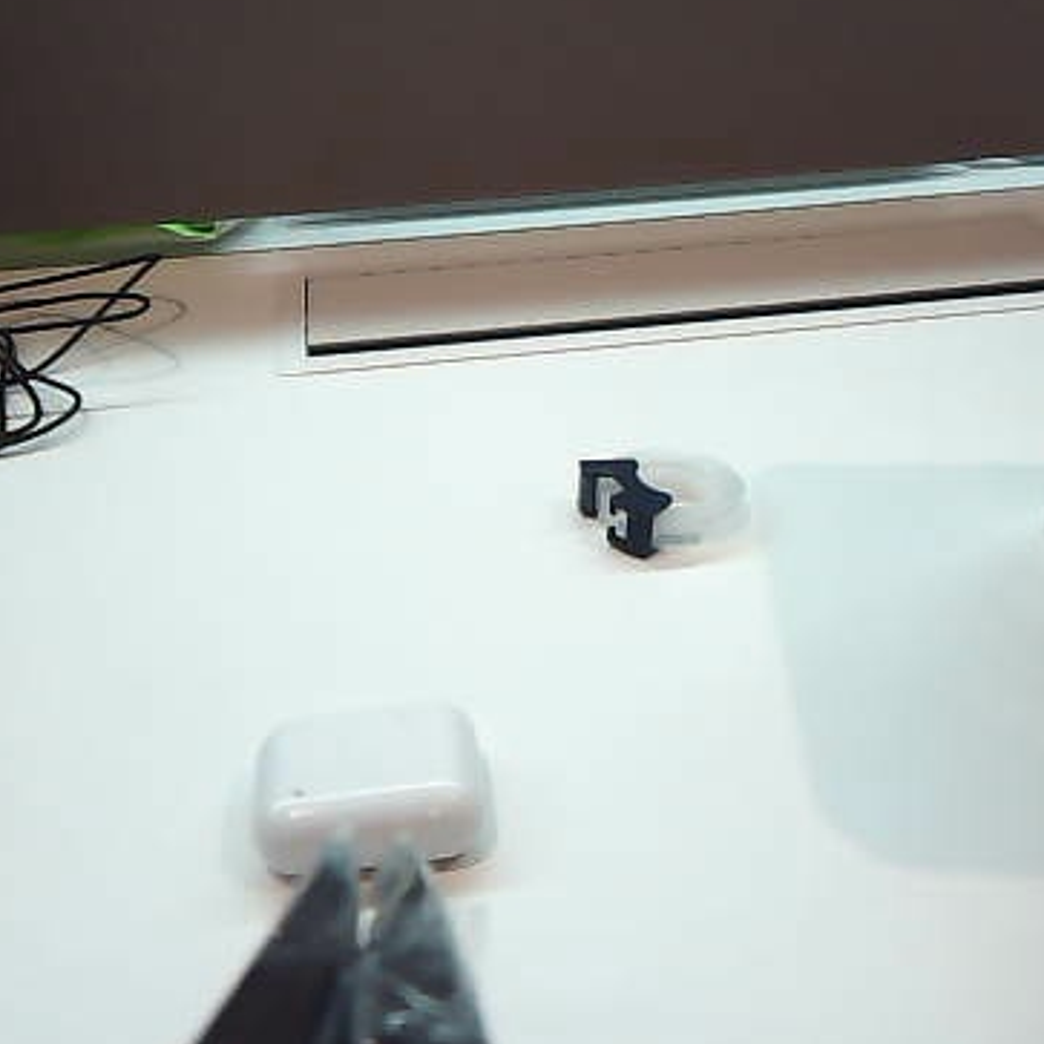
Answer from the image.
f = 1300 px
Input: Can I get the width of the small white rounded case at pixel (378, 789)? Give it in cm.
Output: ~3.8cm
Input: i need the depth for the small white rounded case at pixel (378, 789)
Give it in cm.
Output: ~30.8cm
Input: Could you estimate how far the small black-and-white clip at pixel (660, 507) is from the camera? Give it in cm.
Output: ~42.6cm
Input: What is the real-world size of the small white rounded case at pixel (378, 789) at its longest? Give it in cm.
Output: ~5.6cm
